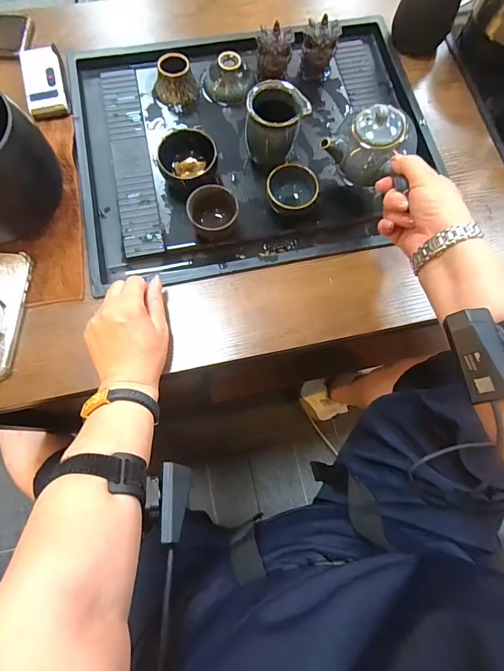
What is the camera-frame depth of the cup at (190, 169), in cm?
47.5
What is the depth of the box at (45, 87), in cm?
50.5
